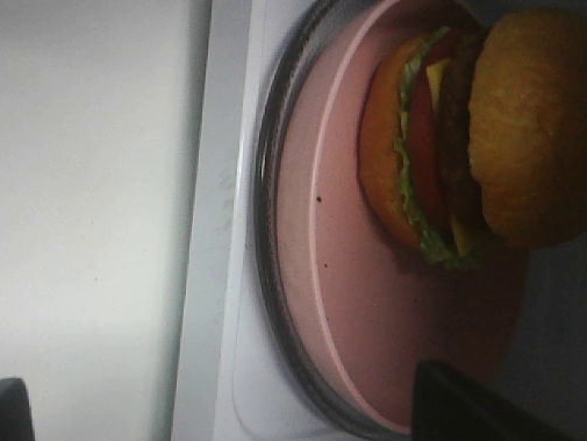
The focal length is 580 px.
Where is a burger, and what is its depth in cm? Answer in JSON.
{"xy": [474, 125], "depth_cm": 24.1}
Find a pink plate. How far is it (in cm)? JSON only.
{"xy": [373, 311], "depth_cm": 30.4}
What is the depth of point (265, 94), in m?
0.246
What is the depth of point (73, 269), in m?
0.233
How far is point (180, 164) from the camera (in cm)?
26.6
